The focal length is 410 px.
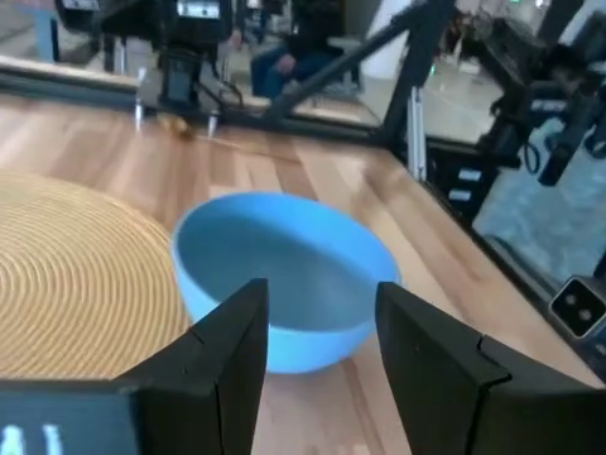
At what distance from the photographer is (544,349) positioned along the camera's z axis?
14.40 inches

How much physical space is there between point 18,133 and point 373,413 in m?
0.499

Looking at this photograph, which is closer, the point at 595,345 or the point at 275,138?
the point at 595,345

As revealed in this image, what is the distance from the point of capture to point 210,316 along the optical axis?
0.079 metres

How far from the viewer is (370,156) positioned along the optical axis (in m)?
0.698

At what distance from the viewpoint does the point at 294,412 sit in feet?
0.834

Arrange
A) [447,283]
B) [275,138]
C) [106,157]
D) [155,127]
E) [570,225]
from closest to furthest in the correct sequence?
[447,283]
[106,157]
[155,127]
[275,138]
[570,225]

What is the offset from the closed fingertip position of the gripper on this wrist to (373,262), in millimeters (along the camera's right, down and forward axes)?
(45, 6, 197)

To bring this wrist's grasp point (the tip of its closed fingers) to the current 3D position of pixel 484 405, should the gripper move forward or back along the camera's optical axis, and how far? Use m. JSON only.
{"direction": "back", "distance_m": 0.049}

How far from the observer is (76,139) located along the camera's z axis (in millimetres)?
498

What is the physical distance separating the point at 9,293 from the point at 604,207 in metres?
2.624

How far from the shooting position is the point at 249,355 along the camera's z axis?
75 mm

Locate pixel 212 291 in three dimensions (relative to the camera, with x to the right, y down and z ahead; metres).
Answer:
(-0.063, 0.044, 0.282)

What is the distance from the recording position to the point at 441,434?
0.238ft

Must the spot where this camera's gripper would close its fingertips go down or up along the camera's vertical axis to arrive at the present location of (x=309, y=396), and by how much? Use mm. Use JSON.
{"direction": "down", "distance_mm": 91}

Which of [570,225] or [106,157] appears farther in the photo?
[570,225]

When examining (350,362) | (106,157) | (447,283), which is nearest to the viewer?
(350,362)

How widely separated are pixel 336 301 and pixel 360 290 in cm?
2.0

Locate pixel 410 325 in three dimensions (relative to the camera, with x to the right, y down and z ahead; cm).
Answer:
(2.2, 2.0, 8.4)

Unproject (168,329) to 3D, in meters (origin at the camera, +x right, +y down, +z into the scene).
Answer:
(-0.094, 0.071, 0.283)

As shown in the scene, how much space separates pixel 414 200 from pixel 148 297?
1.313ft

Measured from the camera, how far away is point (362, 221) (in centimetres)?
49.2

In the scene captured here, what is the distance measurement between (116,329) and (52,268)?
8.2cm

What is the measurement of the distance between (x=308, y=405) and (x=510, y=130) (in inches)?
28.34

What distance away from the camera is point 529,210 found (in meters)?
2.627

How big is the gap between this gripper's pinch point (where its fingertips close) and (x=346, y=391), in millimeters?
193

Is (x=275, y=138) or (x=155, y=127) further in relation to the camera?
(x=275, y=138)
